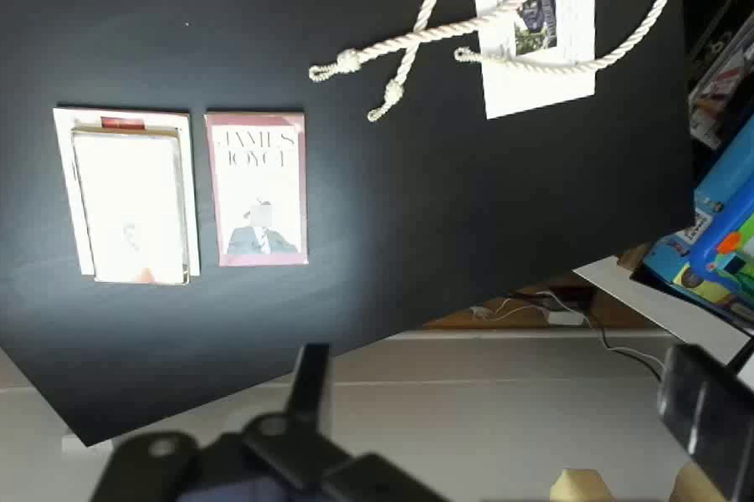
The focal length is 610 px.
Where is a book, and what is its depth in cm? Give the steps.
Position in the image: (254, 139)
Edges: (254, 113), (258, 265)
Span in pixels = sqrt((258 - 254)**2 + (265 - 113)**2) = 152 px
True span ~ 18.4 cm
Distance from the camera = focal length * true span / span in pixels = 610 * 18.4 / 152 = 73.8 cm
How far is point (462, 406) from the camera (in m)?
1.258
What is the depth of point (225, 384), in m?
0.850
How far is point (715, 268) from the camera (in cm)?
83.9
